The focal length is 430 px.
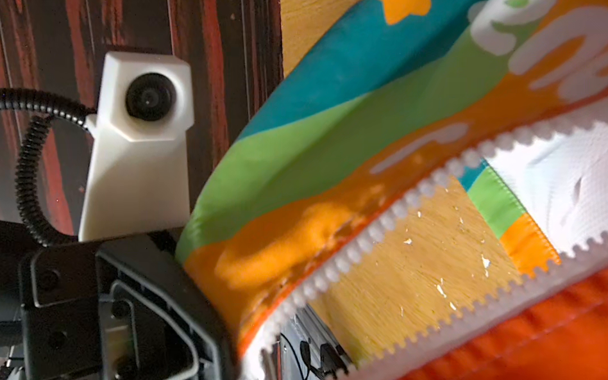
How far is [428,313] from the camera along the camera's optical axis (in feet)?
1.209

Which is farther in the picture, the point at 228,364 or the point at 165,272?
the point at 165,272

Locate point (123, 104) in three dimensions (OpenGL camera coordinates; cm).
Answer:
(-7.4, 3.3, -16.9)

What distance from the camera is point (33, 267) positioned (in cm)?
15.7

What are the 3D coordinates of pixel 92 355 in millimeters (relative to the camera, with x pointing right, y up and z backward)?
(-87, -63, -172)

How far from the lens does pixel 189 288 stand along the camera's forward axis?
0.468 feet

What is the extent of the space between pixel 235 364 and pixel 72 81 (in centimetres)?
60.0

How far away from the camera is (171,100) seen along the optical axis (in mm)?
178

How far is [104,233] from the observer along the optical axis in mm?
190

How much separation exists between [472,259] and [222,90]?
1.589ft

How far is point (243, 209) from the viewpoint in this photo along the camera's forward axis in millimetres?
147

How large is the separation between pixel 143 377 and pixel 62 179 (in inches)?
21.83

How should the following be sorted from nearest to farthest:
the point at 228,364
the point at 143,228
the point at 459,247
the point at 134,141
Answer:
1. the point at 228,364
2. the point at 134,141
3. the point at 143,228
4. the point at 459,247

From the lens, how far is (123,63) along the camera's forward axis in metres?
0.163

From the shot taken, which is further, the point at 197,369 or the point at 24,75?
the point at 24,75

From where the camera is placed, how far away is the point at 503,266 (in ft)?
0.933

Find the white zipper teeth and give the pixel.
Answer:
[379, 231]
